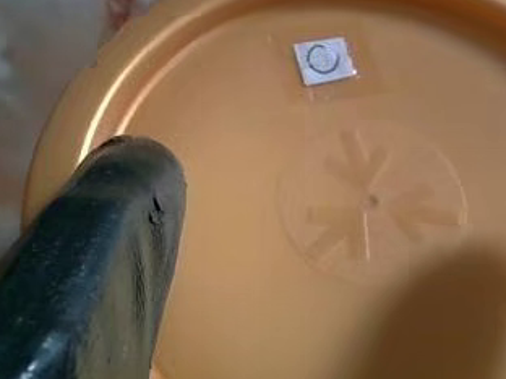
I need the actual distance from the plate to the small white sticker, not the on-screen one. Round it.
4 cm.

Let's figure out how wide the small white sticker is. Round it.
1 cm.

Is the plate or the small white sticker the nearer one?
The plate.

